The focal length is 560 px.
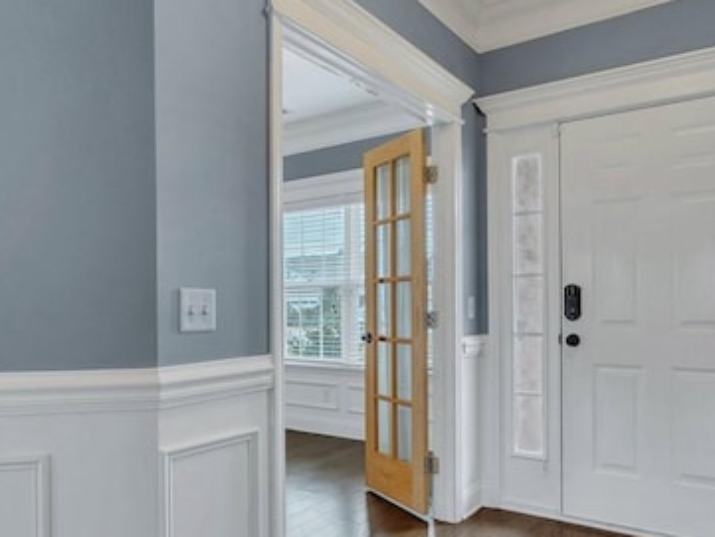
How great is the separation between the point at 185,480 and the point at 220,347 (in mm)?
391

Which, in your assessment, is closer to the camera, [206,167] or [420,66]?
[206,167]

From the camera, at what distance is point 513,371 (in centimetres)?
300

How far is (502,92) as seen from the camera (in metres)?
3.13

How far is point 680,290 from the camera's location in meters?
2.53

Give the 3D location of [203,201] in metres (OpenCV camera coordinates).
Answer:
(-0.45, -0.19, 1.72)

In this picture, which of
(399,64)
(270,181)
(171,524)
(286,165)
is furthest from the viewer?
(286,165)

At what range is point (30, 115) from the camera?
5.09 ft

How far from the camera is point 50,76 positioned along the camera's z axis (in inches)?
61.9

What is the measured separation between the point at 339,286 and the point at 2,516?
12.1ft

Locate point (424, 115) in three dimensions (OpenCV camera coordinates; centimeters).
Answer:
(35, -76, 290)

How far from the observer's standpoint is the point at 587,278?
2775mm

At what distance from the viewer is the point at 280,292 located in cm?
191

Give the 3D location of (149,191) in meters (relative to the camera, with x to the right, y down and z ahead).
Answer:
(-0.55, -0.20, 1.59)

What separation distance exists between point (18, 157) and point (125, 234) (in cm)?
31

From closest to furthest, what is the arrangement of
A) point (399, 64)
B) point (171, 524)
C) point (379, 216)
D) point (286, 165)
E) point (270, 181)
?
point (171, 524) → point (270, 181) → point (399, 64) → point (379, 216) → point (286, 165)

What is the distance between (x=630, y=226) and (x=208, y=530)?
2.26 m

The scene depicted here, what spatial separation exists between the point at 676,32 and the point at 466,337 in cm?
177

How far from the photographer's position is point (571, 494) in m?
2.77

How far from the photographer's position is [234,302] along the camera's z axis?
70.3 inches

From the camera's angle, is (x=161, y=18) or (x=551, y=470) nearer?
(x=161, y=18)

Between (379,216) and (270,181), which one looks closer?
(270,181)

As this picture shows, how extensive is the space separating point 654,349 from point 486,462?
1092 millimetres
